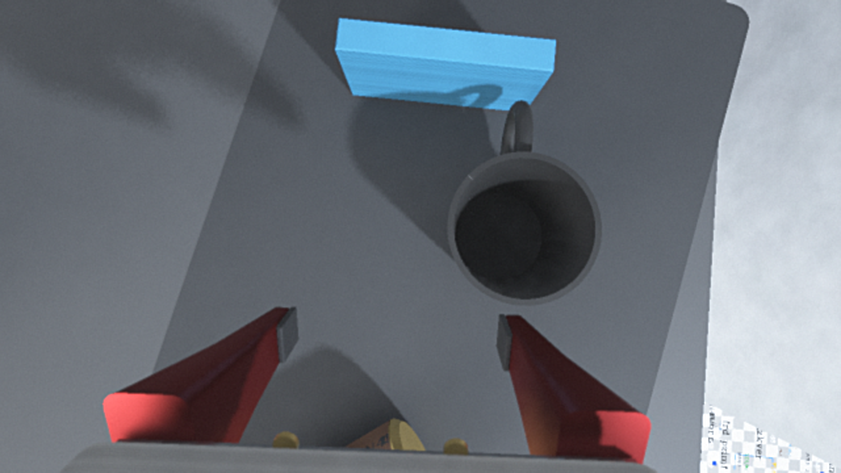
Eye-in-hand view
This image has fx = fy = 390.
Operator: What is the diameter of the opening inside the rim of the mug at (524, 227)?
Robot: 0.073 m
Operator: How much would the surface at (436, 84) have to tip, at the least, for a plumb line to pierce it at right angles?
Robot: 90°
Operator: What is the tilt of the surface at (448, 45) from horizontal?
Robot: 0°
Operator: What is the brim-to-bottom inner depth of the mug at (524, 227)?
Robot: 0.067 m
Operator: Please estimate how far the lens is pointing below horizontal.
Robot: 86°
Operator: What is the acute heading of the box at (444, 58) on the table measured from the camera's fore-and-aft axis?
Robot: 87°
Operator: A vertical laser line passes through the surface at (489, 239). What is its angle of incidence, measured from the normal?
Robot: 0°
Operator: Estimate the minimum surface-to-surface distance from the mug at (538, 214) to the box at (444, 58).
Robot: 0.011 m
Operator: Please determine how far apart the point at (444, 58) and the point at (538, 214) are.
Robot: 0.117 m
